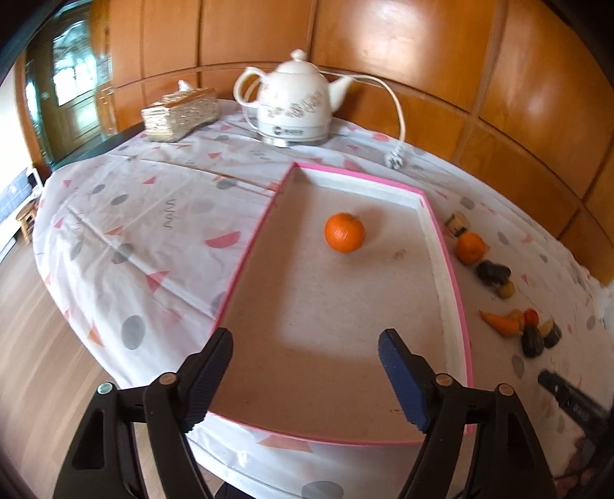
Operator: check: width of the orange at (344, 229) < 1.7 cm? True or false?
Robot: false
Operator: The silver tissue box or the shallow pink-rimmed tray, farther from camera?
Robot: the silver tissue box
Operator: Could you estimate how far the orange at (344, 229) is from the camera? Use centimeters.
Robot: 20.9 cm
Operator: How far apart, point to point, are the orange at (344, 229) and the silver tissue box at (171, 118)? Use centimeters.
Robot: 47.1 cm
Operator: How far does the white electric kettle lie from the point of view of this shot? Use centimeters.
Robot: 34.0 cm
